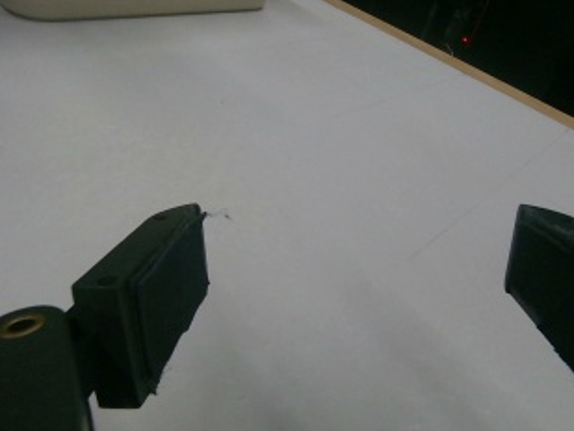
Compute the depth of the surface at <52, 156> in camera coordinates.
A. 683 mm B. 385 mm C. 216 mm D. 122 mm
C. 216 mm
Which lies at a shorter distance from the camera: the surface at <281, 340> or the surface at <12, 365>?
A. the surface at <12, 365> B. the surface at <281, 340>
A. the surface at <12, 365>
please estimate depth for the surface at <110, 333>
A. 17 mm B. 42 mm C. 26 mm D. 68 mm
D. 68 mm
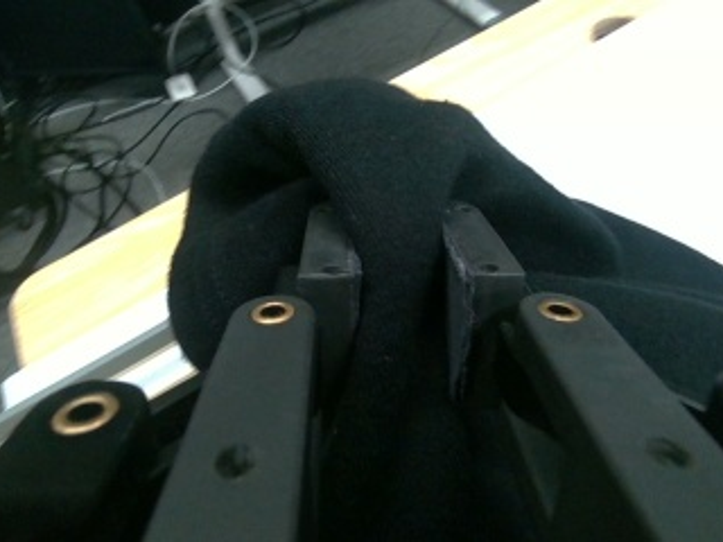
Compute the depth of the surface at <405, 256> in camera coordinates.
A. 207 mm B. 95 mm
B. 95 mm
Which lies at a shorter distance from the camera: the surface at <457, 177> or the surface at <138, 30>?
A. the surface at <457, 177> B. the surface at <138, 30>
A. the surface at <457, 177>
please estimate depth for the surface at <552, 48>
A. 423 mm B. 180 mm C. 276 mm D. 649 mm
A. 423 mm
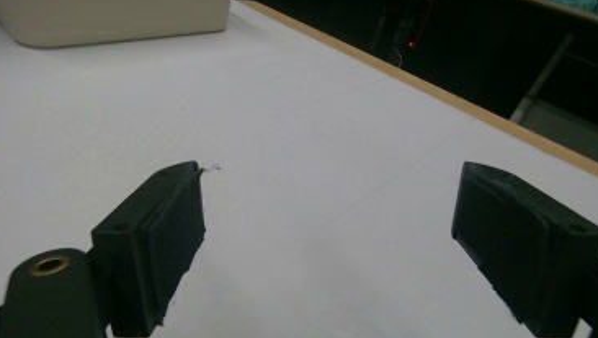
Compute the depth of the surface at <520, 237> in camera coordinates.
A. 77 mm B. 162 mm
A. 77 mm
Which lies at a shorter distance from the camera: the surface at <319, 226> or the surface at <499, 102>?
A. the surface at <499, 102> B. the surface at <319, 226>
B. the surface at <319, 226>
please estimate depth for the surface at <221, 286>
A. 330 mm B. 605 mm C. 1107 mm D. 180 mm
D. 180 mm
